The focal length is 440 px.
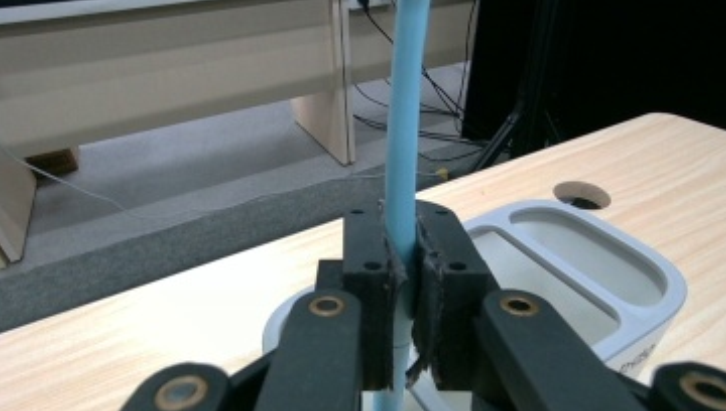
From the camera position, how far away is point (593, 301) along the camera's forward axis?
6.13 inches

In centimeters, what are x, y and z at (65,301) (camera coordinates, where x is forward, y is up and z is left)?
(118.6, -26.4, 82.0)

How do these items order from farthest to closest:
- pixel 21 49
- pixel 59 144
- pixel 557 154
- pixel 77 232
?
pixel 77 232 → pixel 59 144 → pixel 21 49 → pixel 557 154

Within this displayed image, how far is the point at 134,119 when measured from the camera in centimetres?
129.4

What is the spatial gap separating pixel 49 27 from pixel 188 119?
41.6 cm

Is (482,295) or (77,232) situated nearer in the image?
(482,295)

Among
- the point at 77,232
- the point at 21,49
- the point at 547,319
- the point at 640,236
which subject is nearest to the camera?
the point at 547,319

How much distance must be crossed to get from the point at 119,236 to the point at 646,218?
1483 millimetres

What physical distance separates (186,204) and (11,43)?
2.246ft

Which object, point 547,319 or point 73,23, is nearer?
point 547,319

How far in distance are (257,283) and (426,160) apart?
133.6cm

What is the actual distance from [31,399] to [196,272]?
0.124m

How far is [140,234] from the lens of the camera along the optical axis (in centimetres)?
142.5

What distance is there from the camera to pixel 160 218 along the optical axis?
1.493 meters

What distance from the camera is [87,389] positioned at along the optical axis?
257 millimetres

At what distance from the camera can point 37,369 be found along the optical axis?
0.269m

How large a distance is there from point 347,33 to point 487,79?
1.554ft

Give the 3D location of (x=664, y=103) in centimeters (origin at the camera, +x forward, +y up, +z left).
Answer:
(106.0, 24.8, -73.3)

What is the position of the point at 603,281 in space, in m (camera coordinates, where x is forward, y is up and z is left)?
(0.184, -0.032, -0.102)

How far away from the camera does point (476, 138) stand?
153.5 cm

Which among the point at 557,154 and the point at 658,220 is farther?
the point at 557,154

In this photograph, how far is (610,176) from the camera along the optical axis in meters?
0.428

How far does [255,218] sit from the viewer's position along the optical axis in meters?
1.468
